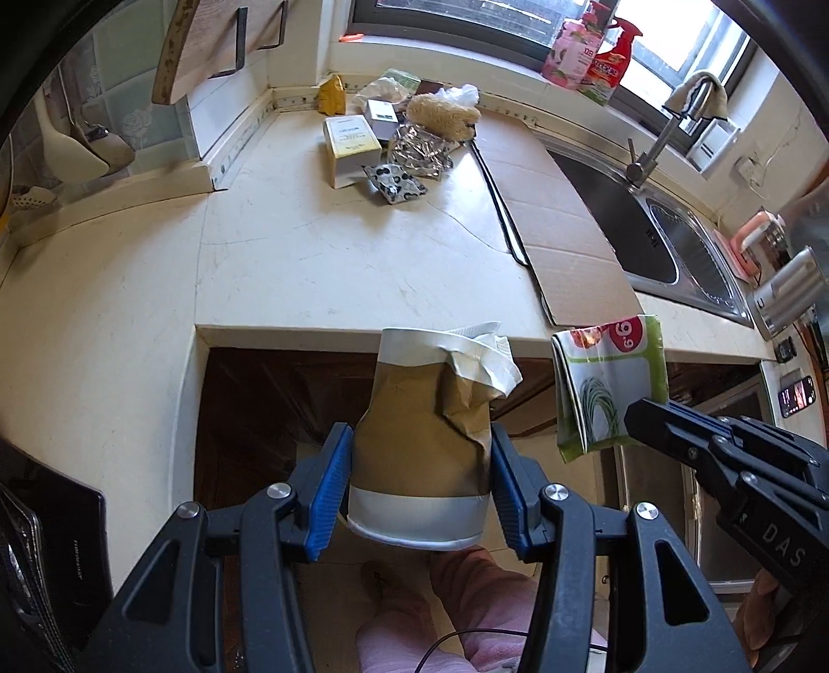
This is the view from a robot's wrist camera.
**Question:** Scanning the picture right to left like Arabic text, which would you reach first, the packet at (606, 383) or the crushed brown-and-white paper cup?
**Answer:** the packet

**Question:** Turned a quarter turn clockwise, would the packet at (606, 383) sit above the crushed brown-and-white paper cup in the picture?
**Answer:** no

